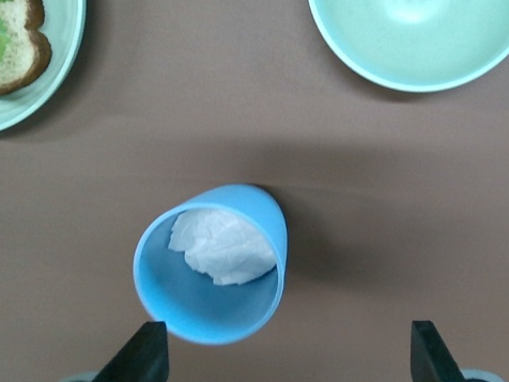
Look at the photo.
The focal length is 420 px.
The distance from the fingertips to the light-blue cup at column 202, row 312 is 103 mm.
